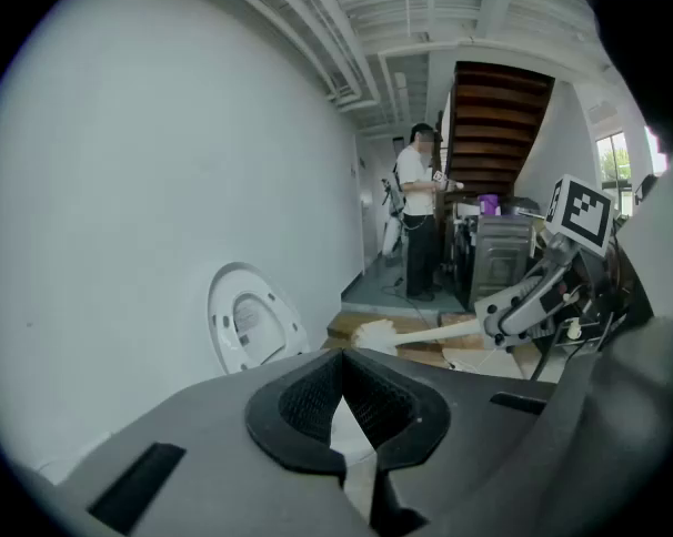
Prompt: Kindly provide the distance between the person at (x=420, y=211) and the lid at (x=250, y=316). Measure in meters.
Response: Roughly 1.518 meters.

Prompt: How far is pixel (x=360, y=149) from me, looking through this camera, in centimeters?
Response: Approximately 251.4 centimeters.

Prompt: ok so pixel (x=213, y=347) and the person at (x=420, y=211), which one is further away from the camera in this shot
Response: The person at (x=420, y=211) is further away.

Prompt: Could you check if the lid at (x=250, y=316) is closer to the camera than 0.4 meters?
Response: no

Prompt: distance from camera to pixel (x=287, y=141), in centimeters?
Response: I'd say 98.5 centimeters.

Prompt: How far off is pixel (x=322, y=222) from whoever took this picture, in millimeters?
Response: It's 1472 millimeters away.

